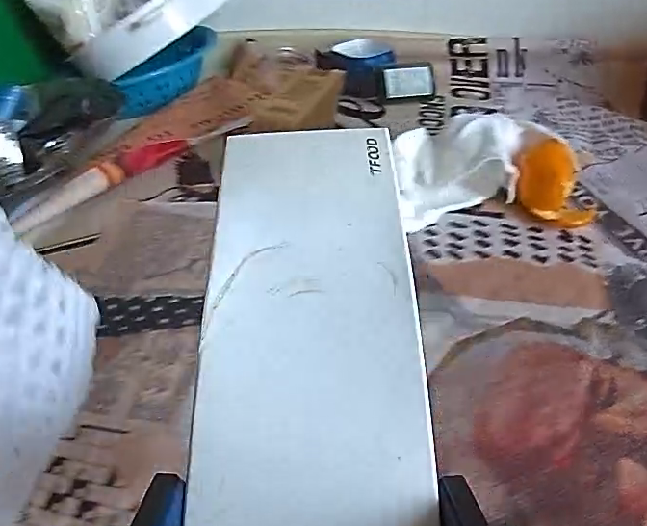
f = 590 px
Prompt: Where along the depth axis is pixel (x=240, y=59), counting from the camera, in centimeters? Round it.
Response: Approx. 62 cm.

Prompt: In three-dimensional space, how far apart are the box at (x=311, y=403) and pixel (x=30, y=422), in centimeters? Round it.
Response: Approx. 9 cm.

